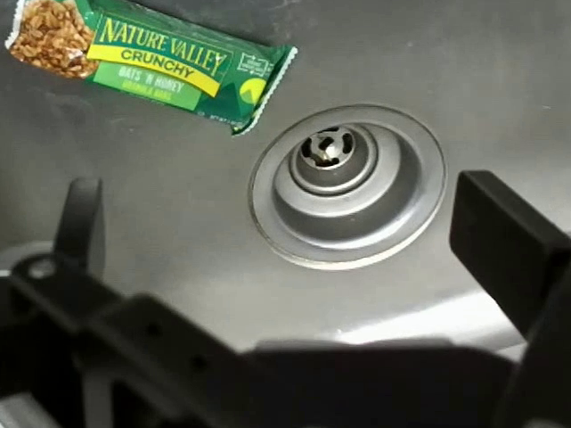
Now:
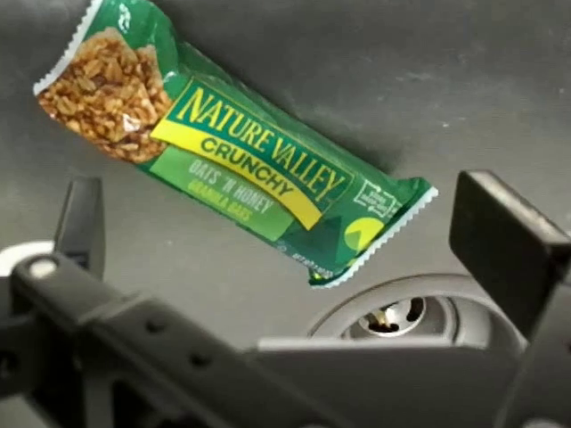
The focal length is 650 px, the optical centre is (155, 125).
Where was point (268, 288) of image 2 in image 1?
[210, 146]
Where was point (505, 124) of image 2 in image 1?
out of view
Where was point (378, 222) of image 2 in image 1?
[260, 80]
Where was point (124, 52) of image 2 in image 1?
[54, 6]
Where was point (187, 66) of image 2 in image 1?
[97, 5]
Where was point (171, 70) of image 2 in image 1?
[87, 11]
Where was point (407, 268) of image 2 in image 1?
[305, 110]
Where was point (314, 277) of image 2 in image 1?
[232, 130]
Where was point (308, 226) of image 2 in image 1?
[213, 94]
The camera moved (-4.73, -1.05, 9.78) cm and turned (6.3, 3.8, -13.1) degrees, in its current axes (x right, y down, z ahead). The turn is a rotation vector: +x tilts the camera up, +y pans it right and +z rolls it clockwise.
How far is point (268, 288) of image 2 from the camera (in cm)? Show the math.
Same point in image 1: (210, 146)
Lens distortion: small
With the camera's turn undone = (210, 146) rotated by (-6.3, -3.8, 13.1) degrees = (153, 224)
Disparity in x = 153 - 268 = -115 px
Pixels from centre = 153 - 155 = -2 px
Depth = (focal length * move right - pixels from centre * move ahead) / disparity = (650 * (-4.73) - (-2) * 9.78) / (-115) = (-3074.5 - (-19.56)) / (-115) = -3054.94 / (-115) = 26.6 cm
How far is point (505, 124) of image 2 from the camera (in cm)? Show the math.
Same point in image 1: out of view, so can't triangulate
Depth by eye ≈ 23.3 cm
